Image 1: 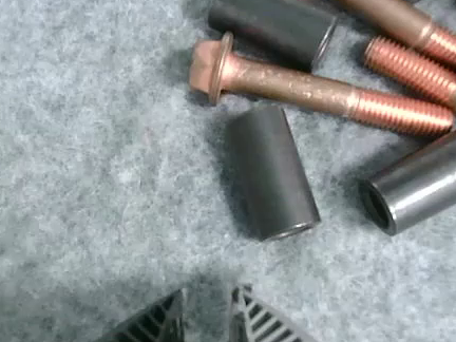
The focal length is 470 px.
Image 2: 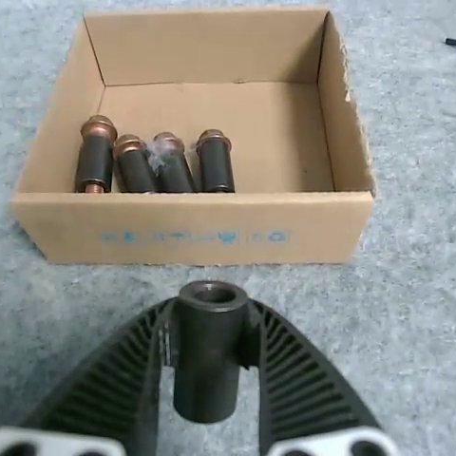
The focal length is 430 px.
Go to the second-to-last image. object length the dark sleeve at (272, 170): 3.5 cm
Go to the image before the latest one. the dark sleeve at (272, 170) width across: 1.8 cm
